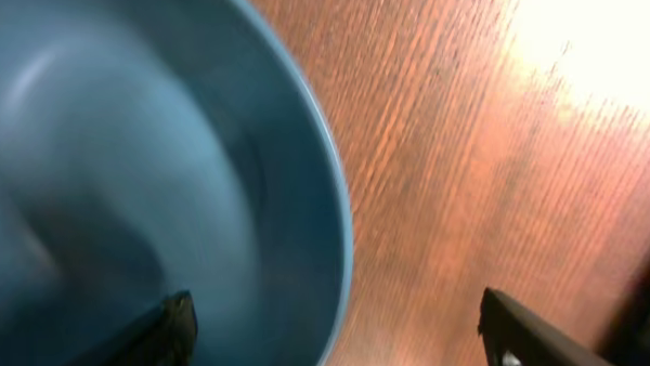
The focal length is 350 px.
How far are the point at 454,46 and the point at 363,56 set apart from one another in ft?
0.114

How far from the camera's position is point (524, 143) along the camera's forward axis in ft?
0.460

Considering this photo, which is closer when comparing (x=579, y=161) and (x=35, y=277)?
(x=579, y=161)

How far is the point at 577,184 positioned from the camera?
14.3 centimetres

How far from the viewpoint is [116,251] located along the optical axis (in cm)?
16.3

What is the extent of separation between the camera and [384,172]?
0.483 ft

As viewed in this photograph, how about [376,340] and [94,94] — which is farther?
[376,340]

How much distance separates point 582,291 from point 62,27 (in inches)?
9.63

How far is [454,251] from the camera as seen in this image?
0.155 m

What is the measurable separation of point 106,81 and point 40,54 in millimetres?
26

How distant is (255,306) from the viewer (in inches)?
6.46

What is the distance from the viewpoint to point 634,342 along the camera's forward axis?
0.509 feet

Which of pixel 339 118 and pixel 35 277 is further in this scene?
pixel 35 277

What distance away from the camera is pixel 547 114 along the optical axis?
137 mm

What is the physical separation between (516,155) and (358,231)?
73mm

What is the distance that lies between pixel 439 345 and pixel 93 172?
0.581 ft

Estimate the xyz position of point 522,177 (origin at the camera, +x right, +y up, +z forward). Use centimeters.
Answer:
(8.2, 0.2, 14.4)

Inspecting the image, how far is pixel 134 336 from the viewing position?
0.069m

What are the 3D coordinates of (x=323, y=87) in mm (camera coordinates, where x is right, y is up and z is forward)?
(-1, 38, 140)

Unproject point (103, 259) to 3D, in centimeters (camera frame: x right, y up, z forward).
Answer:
(-10.3, -3.6, 16.4)

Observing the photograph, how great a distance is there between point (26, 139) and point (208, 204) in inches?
3.18
